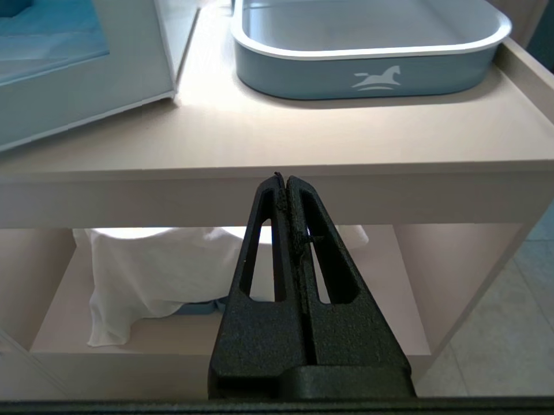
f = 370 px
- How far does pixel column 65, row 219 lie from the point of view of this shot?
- roughly 43.1 centimeters
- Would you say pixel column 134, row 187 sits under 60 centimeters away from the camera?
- yep
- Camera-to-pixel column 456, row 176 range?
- roughly 40.4 centimeters
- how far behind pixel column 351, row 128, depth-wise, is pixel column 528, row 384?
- roughly 68.4 centimeters
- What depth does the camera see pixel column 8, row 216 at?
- roughly 42.5 centimeters
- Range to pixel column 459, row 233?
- roughly 64.3 centimeters
